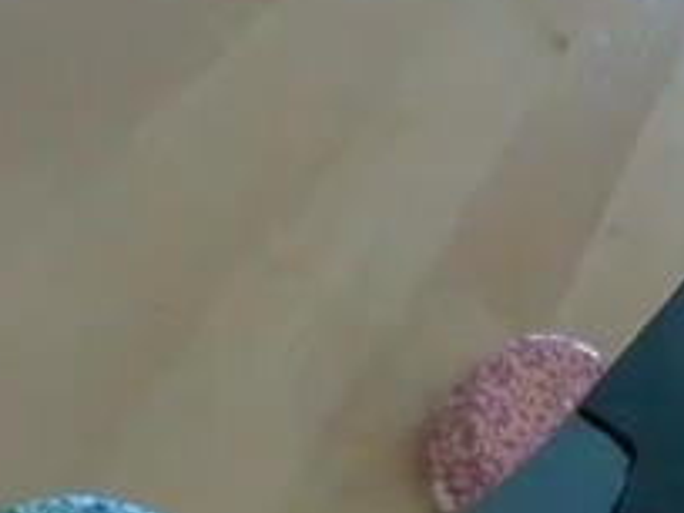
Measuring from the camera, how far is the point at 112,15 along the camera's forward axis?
34.8 centimetres

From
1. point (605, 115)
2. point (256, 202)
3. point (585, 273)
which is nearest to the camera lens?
point (256, 202)

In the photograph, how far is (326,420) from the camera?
0.33 meters

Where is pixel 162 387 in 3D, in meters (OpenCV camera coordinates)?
(-0.045, 0.034, 0.313)

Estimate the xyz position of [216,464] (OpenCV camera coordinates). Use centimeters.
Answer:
(-3.1, 5.4, 31.2)

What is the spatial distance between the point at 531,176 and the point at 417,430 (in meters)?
0.11

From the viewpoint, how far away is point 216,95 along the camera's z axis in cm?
35.4

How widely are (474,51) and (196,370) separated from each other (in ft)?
0.55

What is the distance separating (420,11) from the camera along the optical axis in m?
0.41

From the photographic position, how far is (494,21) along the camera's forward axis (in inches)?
16.69

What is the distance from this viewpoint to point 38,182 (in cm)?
31.9

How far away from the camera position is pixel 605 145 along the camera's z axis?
42.8cm

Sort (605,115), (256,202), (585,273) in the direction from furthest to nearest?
(605,115)
(585,273)
(256,202)

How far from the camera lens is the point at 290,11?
14.94 inches

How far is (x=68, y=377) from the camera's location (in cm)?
30.4

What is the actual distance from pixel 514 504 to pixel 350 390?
0.898 ft

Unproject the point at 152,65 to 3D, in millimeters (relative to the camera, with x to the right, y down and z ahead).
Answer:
(-55, -58, 347)

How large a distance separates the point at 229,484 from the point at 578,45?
233 millimetres

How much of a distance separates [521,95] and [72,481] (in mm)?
212

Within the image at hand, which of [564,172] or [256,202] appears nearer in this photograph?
[256,202]

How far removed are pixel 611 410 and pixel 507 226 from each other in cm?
31.8

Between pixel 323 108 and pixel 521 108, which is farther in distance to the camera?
pixel 521 108
